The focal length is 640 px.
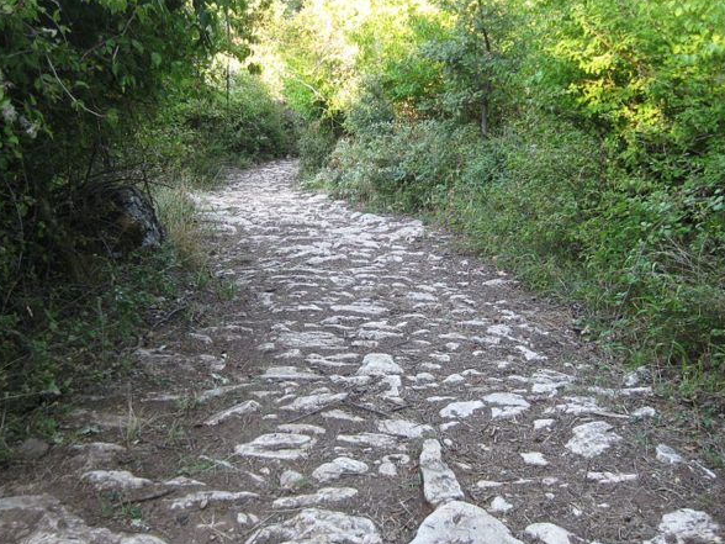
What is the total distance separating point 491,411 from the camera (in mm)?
3704

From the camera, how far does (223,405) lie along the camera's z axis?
3691mm

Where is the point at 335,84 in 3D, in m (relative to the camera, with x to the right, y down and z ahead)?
(-0.60, -4.22, 14.33)

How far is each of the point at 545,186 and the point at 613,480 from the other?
4035 mm

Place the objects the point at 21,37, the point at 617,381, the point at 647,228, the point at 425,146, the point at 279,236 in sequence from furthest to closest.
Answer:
the point at 425,146 > the point at 279,236 > the point at 647,228 > the point at 617,381 > the point at 21,37

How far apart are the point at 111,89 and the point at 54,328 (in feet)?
5.87

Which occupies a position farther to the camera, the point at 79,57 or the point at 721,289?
the point at 721,289

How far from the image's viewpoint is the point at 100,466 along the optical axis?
2.97m

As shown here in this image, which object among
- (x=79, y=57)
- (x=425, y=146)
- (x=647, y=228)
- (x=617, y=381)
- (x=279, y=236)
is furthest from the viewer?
(x=425, y=146)

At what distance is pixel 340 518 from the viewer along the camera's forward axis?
8.71 feet

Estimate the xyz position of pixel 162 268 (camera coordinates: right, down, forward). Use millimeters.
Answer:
(-1816, -34, 5759)

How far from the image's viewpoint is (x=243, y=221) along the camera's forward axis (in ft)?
31.2

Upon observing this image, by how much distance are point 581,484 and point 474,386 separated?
1.15m

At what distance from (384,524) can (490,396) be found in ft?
4.73

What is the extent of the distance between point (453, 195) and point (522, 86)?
67.0 inches

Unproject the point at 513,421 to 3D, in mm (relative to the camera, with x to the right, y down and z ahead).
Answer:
(852, 841, 3598)

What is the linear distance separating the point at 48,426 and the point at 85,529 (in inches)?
35.8

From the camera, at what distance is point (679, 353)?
166 inches

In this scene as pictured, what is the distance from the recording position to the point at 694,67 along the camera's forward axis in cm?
529

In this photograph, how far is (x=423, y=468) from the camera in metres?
3.04

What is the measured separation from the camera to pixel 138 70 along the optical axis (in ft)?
14.4

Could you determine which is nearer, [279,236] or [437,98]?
[279,236]

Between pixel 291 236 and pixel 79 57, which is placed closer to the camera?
pixel 79 57
